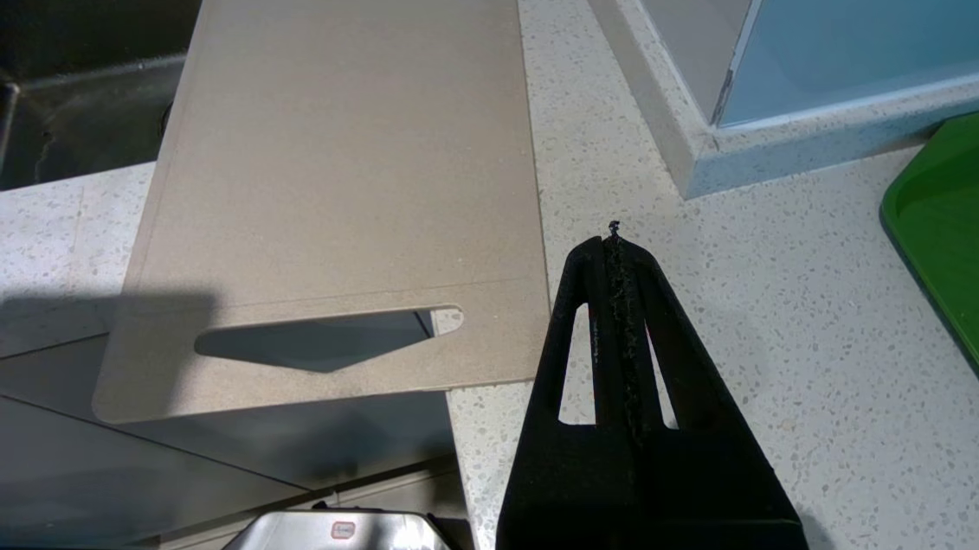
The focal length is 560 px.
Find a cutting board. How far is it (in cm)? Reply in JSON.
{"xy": [344, 197], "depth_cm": 36.5}
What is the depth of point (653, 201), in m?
0.370
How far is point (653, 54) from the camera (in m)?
0.370
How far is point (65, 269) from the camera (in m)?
0.357
